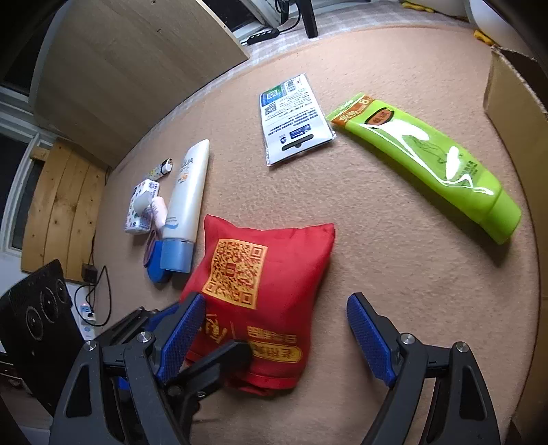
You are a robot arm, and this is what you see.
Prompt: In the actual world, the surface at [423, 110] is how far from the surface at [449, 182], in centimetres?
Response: 7.4

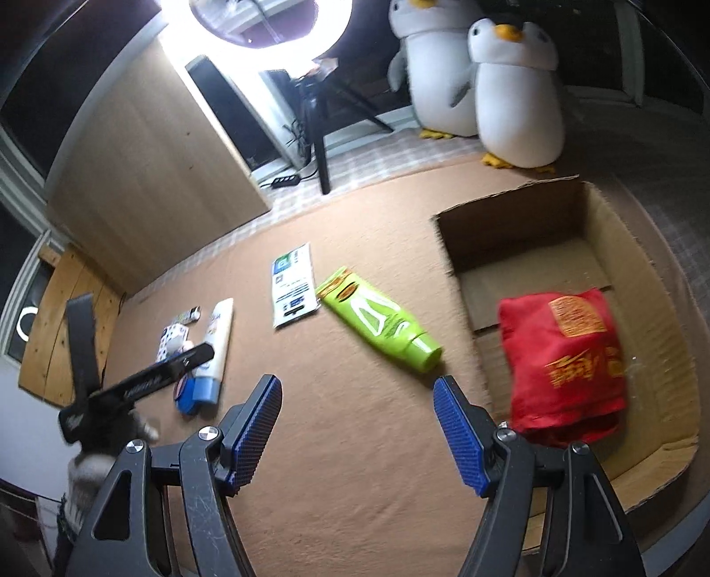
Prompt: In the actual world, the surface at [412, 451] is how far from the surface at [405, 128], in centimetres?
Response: 50.7

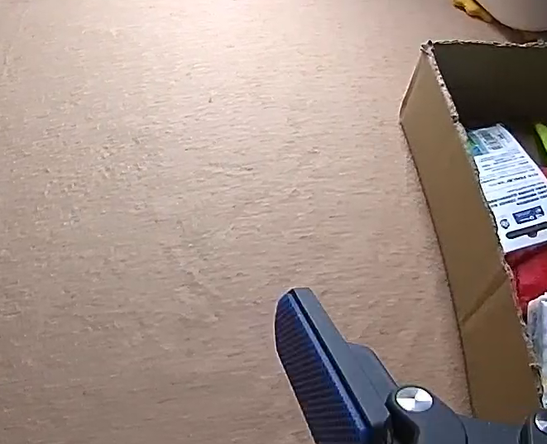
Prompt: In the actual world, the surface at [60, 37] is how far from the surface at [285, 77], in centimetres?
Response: 17.7

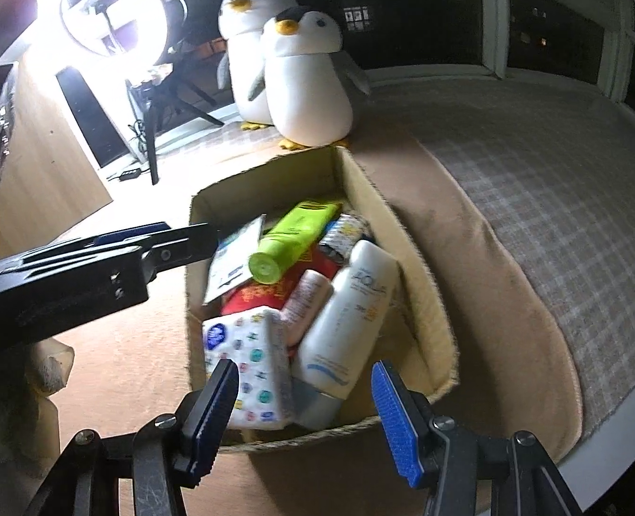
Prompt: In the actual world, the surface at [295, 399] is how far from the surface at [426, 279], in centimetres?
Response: 11.9

